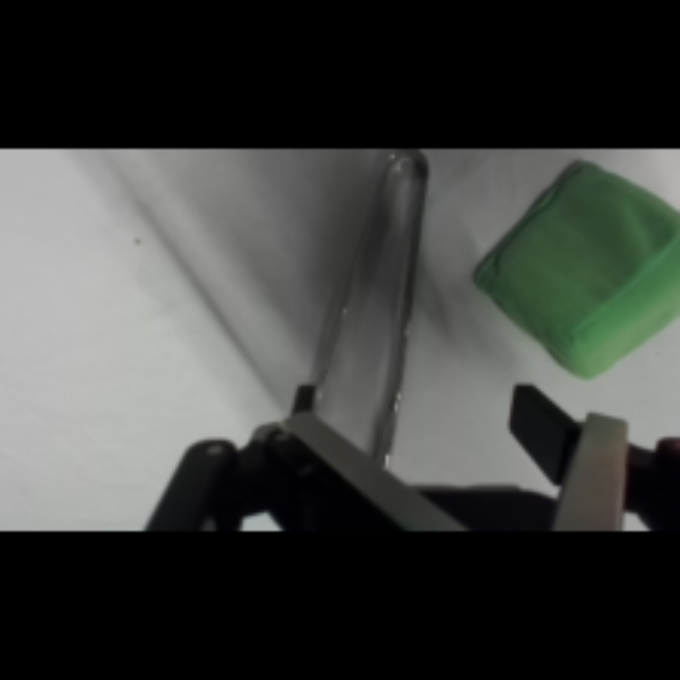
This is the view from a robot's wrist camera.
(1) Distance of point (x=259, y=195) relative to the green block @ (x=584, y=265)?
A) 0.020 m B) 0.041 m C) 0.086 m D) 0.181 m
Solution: D) 0.181 m
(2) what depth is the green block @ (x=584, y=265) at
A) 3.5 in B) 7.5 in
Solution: B) 7.5 in
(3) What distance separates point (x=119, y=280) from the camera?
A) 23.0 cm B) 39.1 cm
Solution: A) 23.0 cm
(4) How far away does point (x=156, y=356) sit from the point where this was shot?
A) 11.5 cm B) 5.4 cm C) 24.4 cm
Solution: C) 24.4 cm
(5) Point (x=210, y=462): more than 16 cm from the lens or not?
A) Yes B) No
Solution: B) No
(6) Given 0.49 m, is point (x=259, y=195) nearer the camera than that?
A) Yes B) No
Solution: A) Yes
